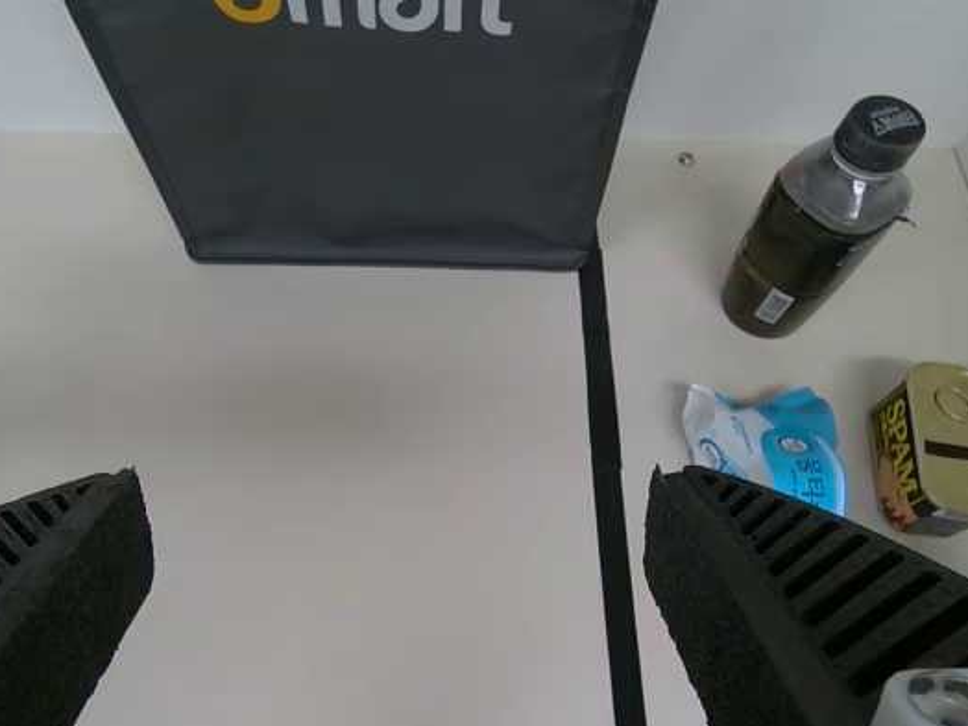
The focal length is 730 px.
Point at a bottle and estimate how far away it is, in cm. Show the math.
Location: (810, 229)
Endpoints: (724, 311), (923, 118)
Span in pixels = sqrt((923 - 724)^2 + (311 - 118)^2) = 277 px
Actual span ≈ 17.0 cm
Depth = focal length * actual span / span in pixels = 730 * 17.0 / 277 = 44.8 cm
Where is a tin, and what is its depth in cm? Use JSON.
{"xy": [948, 449], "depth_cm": 44.3}
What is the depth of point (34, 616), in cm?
8.0
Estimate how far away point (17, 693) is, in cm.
7.7
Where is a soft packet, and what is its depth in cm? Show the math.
Location: (763, 446)
Endpoints: (684, 403), (840, 457)
Span in pixels = sqrt((840 - 684)^2 + (457 - 403)^2) = 165 px
Actual span ≈ 9.6 cm
Depth = focal length * actual span / span in pixels = 730 * 9.6 / 165 = 42.5 cm
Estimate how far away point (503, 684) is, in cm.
41.9
